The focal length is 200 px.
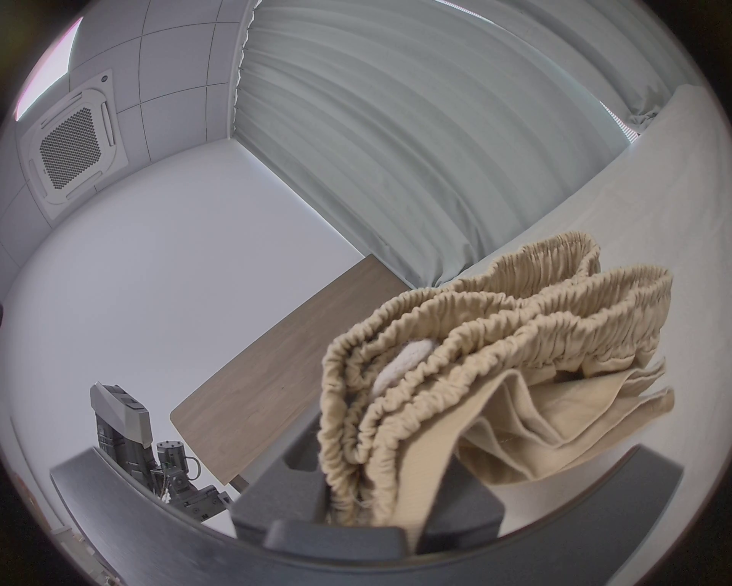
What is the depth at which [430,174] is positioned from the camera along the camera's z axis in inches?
34.88

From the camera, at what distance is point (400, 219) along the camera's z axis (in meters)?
1.127

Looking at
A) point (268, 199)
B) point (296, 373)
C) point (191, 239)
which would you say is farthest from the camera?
point (268, 199)

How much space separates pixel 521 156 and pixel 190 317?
1.711 m

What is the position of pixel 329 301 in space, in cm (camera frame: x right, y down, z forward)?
(-19.8, 4.2, 111.7)

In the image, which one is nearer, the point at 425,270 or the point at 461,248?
the point at 461,248

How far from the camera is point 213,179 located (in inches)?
48.34

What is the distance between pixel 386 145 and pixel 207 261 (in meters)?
1.202

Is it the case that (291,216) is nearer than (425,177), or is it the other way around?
(425,177)

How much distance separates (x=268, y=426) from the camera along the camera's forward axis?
27.69 inches

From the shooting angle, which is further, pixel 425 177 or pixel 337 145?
pixel 337 145

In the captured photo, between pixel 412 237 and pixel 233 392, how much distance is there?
49.04 inches

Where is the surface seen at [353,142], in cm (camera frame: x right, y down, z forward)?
(-6.2, -88.4, 98.3)

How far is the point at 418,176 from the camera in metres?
0.906

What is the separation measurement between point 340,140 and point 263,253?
0.845m

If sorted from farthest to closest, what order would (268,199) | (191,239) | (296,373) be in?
(268,199) → (191,239) → (296,373)

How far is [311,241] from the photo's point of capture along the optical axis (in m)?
1.314

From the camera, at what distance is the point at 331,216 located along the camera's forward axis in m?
1.362

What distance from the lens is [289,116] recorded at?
106.8 cm

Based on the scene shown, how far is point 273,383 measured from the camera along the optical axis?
80.5 centimetres

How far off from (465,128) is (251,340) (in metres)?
1.400

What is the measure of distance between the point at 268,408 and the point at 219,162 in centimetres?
200.8

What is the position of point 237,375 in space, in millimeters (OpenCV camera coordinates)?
(-579, 371, 765)
